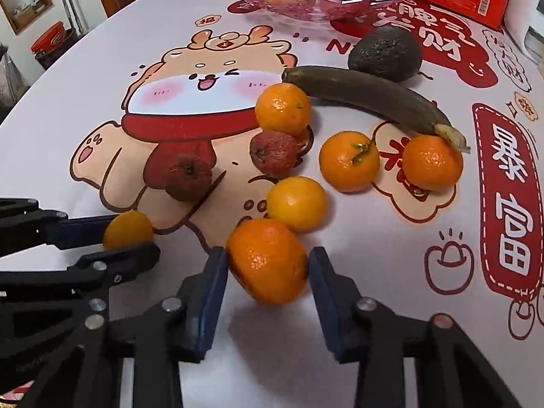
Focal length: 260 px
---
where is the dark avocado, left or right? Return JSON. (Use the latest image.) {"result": "right"}
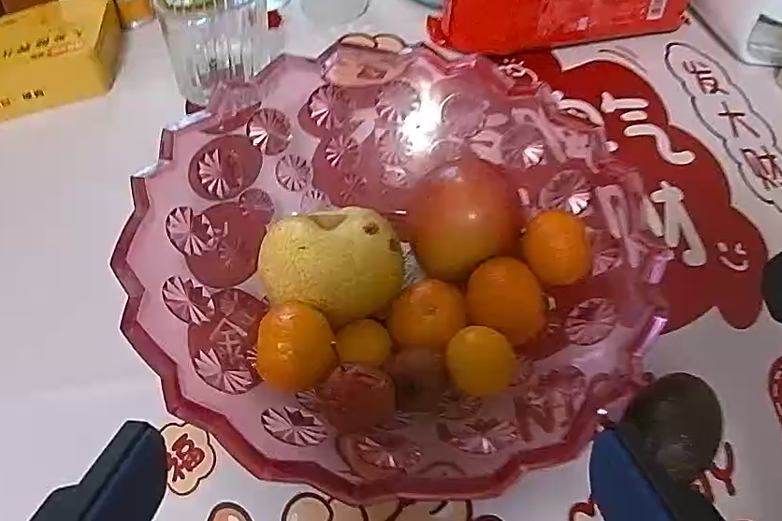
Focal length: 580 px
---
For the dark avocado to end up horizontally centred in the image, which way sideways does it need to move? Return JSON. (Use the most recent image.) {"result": "left"}
